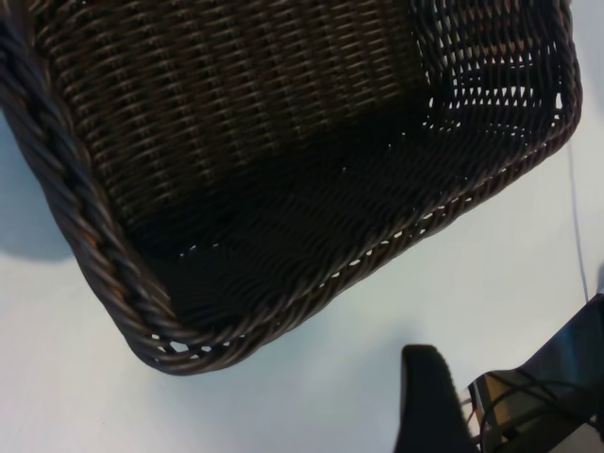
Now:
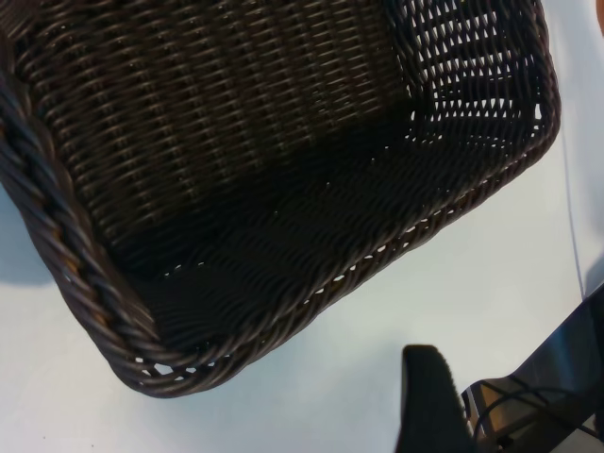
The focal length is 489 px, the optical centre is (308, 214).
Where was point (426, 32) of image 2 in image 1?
[447, 18]
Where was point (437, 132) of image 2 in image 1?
[455, 120]
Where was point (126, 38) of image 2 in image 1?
[146, 15]
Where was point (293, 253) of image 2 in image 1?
[308, 236]
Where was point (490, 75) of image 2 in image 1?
[511, 63]
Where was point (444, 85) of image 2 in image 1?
[464, 72]
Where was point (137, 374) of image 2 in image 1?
[153, 350]
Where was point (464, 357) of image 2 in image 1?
[473, 348]
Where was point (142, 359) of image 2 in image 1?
[158, 335]
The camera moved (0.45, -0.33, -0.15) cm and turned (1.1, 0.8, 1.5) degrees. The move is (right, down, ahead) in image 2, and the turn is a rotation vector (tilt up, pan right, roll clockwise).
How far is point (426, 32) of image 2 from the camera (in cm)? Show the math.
Same point in image 1: (447, 18)
Lens distortion: small
Corrected for the turn = (447, 18) rotated by (-1.1, -0.8, -1.5) degrees = (434, 26)
Disparity in x = 434 - 426 = 8 px, too small to triangulate
Depth by eye ~ 31.0 cm
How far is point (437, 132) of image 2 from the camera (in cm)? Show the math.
Same point in image 1: (455, 120)
Lens distortion: small
Corrected for the turn = (455, 120) rotated by (-1.1, -0.8, -1.5) degrees = (445, 126)
Disparity in x = 445 - 437 = 8 px, too small to triangulate
Depth by eye ~ 31.3 cm
